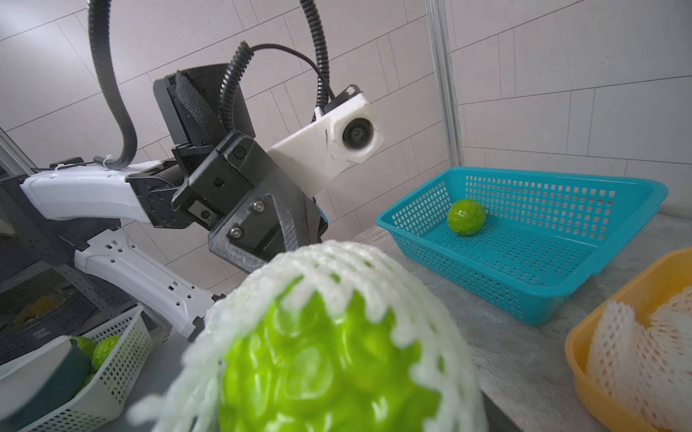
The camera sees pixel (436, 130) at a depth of 0.77 m.
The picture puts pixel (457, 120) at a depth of 0.75 m.
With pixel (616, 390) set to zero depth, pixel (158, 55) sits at 0.31 m.
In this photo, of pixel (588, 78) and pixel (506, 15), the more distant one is pixel (506, 15).
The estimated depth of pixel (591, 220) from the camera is 0.40 m.
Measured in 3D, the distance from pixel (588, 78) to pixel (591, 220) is 0.25 m.
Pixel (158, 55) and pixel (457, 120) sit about 0.80 m from each other.
